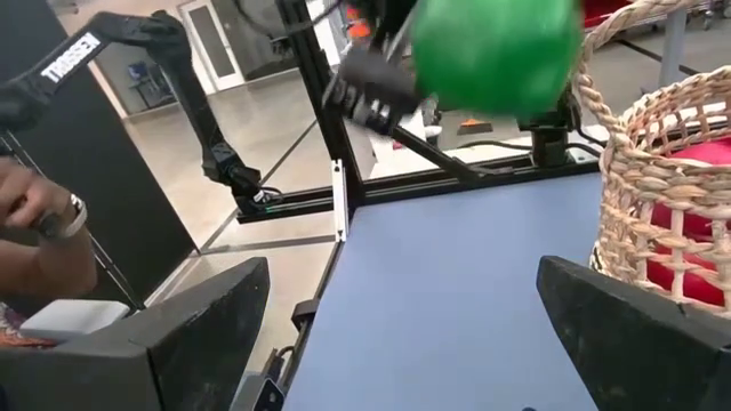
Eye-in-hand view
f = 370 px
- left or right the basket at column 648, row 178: right
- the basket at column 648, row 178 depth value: 0.247 m
